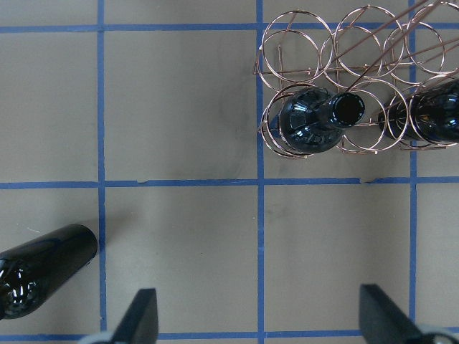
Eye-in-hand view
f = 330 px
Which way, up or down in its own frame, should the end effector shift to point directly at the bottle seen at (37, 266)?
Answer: In gripper coordinates, the vertical direction toward the bottle seen at (37, 266) is down.
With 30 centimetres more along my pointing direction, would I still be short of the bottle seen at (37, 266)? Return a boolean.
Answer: false
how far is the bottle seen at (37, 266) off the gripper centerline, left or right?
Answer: 21.7 centimetres left to line up with the bottle seen at (37, 266).
